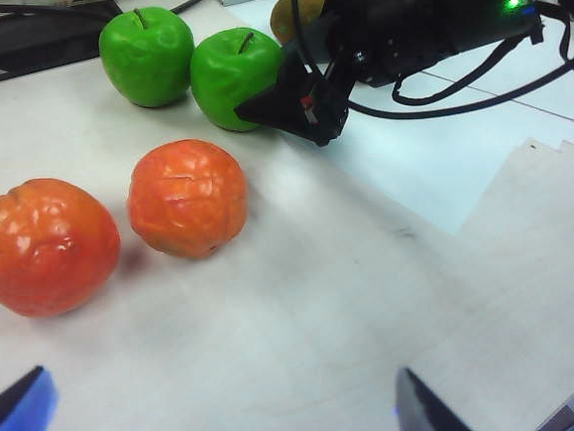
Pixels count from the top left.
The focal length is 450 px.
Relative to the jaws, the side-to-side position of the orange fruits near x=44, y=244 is 4.0 inches left.
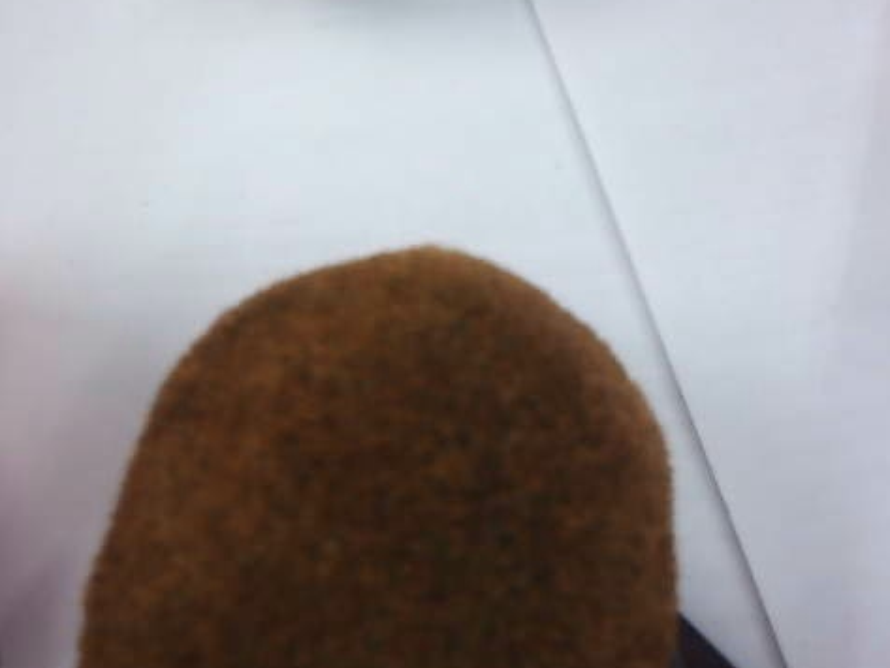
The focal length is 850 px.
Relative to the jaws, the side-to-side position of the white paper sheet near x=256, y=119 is 0.8 inches left.
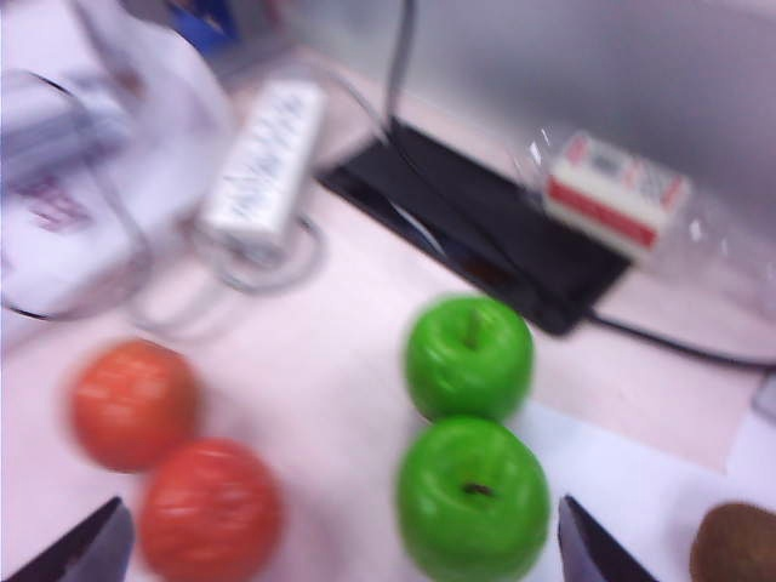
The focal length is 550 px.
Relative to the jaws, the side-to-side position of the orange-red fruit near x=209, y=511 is 3.1 inches left.
